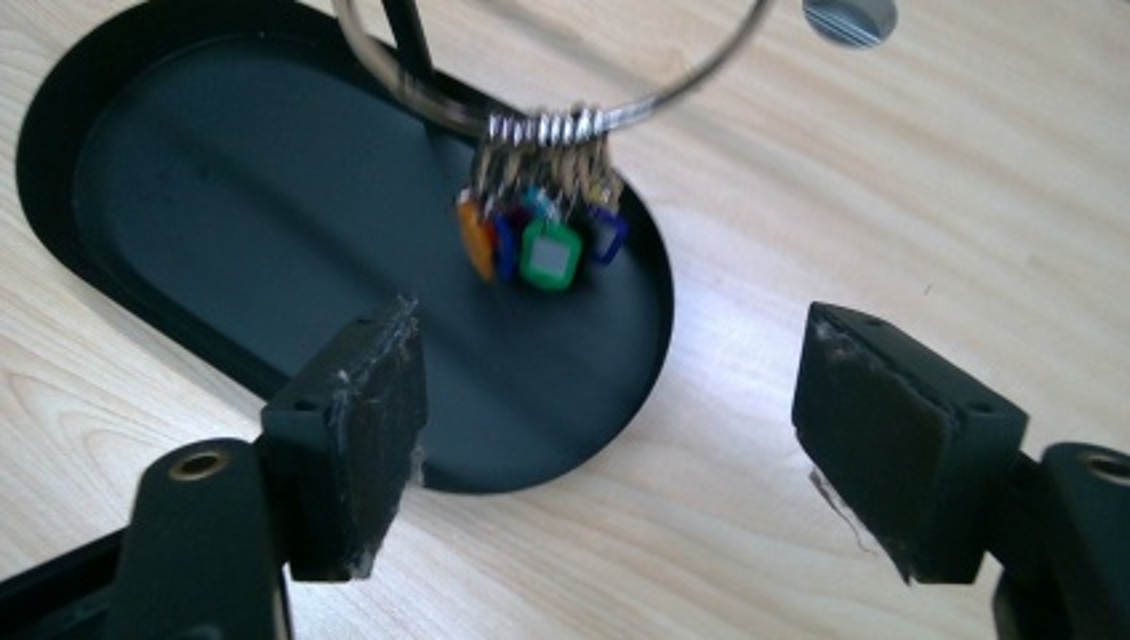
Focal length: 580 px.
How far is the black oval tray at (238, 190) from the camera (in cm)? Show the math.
Actual size ≈ 29.7 cm
Edge pixels: (58, 70), (640, 405)
Apparent size = √((640 - 58)² + (405 - 70)²) = 672 px
Depth = focal length × actual size / apparent size = 580 × 29.7 / 672 = 25.6 cm
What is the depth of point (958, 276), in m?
0.266
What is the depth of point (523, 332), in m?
0.251
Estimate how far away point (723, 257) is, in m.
0.266
